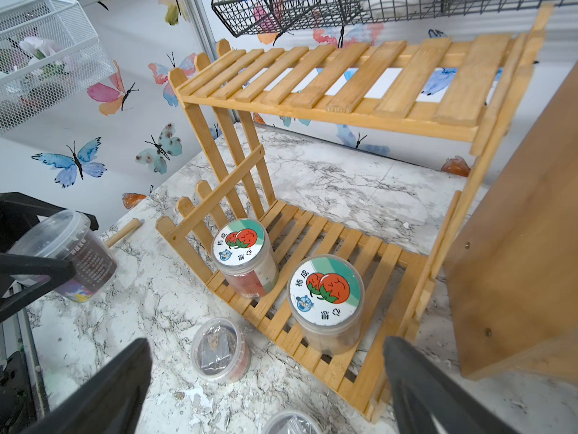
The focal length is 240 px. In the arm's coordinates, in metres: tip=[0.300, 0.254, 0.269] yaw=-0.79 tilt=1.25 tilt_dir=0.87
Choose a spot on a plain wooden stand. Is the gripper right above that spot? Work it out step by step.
Plain wooden stand: at (458, 119)
Where the gripper would land: (319, 431)
Gap right in the image ≈ 0.109 m
Gap up in the image ≈ 0.092 m
Image right, in the arm's axes = (cos(yaw), sin(yaw)) = (cos(-0.79), sin(-0.79)) = (0.704, -0.710)
Image up, in the arm's axes = (-sin(yaw), cos(yaw)) = (0.710, 0.704)
Move = gap right × image right + gap up × image up = 0.109 × (0.704, -0.710) + 0.092 × (0.710, 0.704) = (0.142, -0.013) m
Goal = tip + move = (0.300, 0.254) + (0.142, -0.013) = (0.442, 0.241) m
Distance to move = √(0.142² + (-0.013)²) = 0.143 m
Lined up (within 0.02 m)? 0.143 ≥ 0.02, so no
